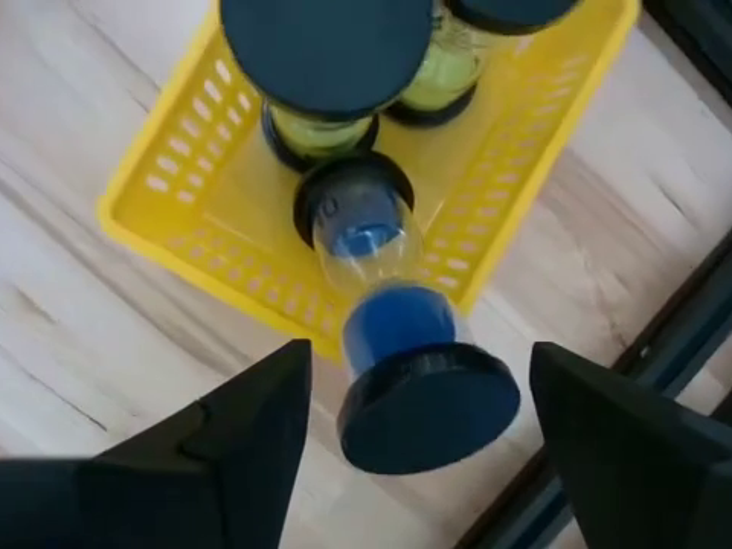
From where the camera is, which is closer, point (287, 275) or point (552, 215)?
point (287, 275)

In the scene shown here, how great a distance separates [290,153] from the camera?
0.191 m

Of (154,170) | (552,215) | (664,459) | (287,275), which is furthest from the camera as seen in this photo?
(552,215)

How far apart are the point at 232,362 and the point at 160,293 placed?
0.133 ft

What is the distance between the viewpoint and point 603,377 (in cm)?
8.5

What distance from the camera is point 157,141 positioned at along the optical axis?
15.0 centimetres

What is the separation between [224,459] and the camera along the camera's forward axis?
6.1 centimetres

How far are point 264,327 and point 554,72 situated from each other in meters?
0.153

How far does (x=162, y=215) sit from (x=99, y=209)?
0.98 inches

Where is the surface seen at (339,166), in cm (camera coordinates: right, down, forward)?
(-0.9, -3.6, 16.8)

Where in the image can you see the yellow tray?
[192, 229]

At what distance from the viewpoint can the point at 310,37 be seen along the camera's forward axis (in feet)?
0.359

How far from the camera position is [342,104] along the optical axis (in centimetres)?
11.0

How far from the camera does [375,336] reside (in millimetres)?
126

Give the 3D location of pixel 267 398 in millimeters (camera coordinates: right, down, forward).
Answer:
(-15, 19, 77)

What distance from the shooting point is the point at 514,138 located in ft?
0.629

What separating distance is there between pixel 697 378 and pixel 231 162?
0.235 m

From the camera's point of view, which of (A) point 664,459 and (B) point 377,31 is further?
(B) point 377,31
